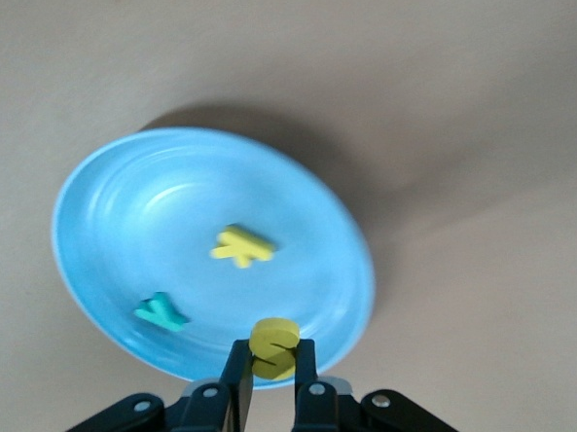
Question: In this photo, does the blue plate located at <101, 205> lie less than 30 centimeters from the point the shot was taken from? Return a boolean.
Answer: True

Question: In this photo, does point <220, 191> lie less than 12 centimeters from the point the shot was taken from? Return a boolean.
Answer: False

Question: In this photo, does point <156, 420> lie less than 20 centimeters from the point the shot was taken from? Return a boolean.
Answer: True

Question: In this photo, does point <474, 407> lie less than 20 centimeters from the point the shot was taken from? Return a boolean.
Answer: False

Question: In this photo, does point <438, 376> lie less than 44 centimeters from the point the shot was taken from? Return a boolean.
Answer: True

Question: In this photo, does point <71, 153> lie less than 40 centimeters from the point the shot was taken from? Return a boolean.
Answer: True

